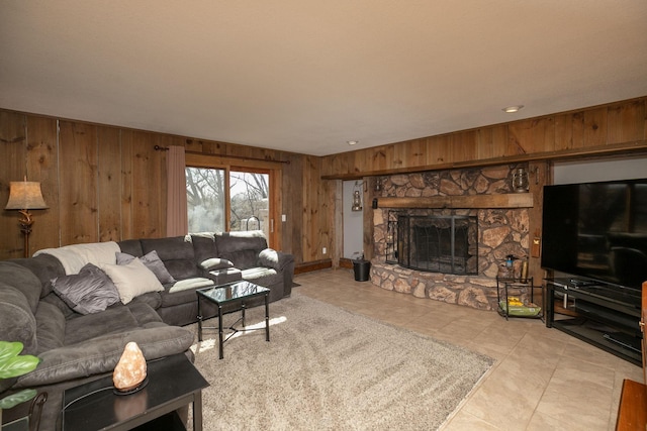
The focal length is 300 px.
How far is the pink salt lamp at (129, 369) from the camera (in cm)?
140.1
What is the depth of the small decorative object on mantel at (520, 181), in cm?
390.8
